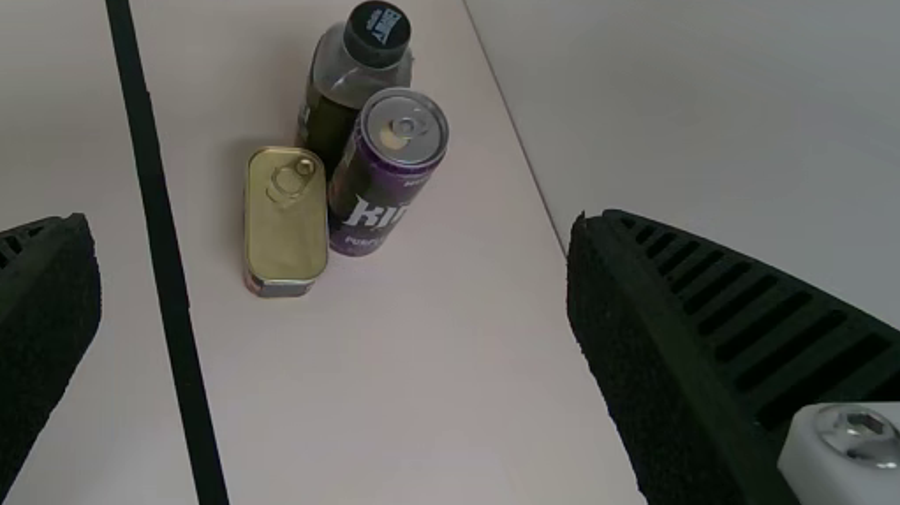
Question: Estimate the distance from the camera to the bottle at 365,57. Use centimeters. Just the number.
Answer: 42.2

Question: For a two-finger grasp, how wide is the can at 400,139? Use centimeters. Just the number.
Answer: 5.1

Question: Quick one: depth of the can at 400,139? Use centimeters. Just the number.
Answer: 40.8

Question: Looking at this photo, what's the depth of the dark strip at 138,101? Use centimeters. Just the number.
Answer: 54.1

